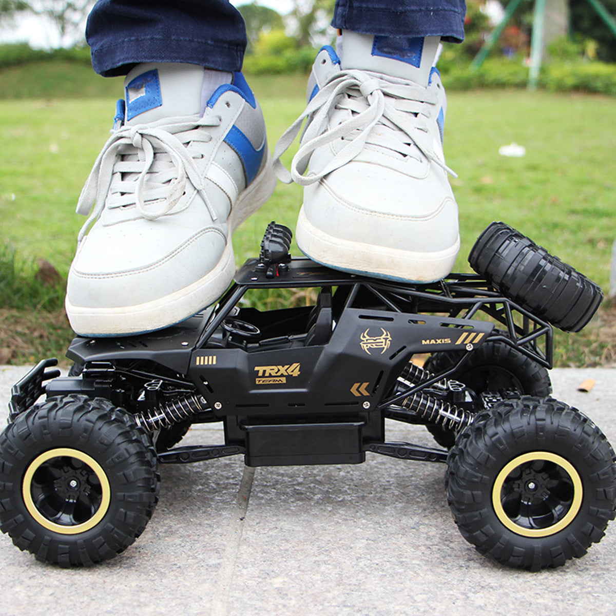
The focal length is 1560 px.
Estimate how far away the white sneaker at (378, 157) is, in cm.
98.8
